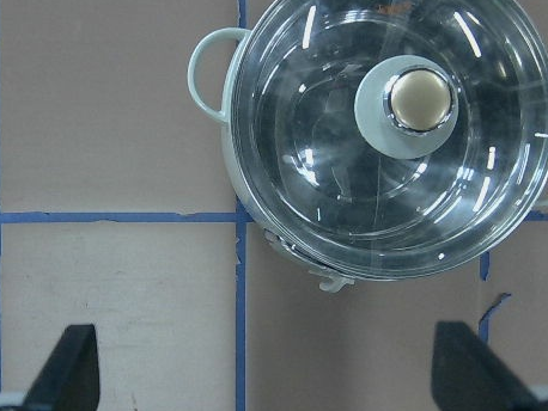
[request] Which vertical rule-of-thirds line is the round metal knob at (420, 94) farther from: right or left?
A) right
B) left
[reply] B) left
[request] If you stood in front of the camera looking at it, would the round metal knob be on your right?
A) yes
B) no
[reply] B) no
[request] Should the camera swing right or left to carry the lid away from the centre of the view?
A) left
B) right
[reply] A) left
